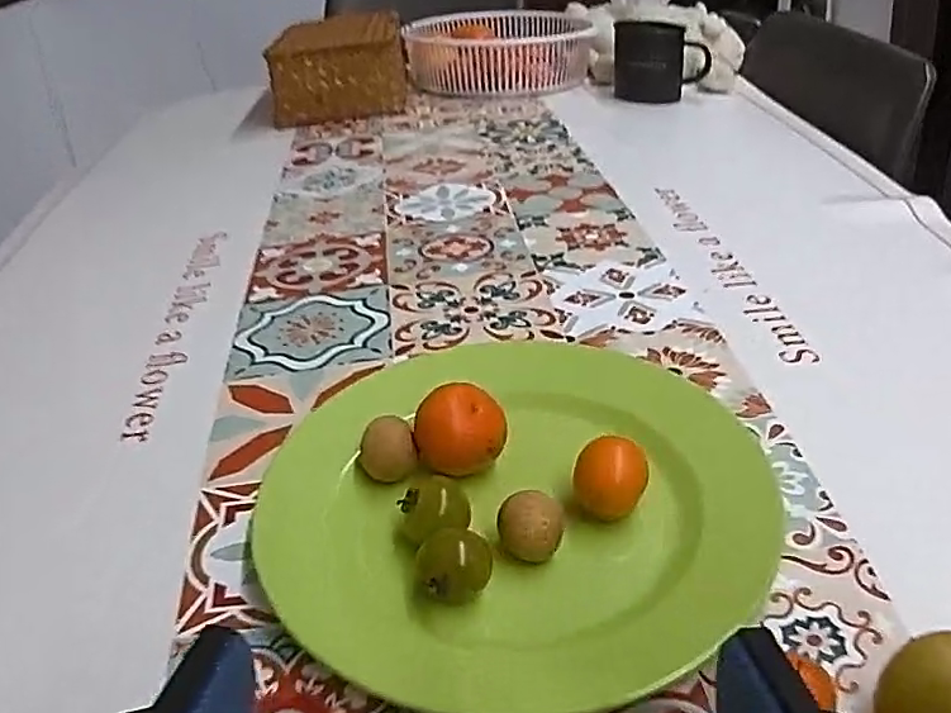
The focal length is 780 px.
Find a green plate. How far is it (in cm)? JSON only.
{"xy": [589, 630], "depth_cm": 27.9}
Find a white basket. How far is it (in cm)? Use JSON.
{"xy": [532, 52], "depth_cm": 85.5}
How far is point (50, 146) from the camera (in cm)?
163.0
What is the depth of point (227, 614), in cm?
30.1
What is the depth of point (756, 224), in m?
0.574
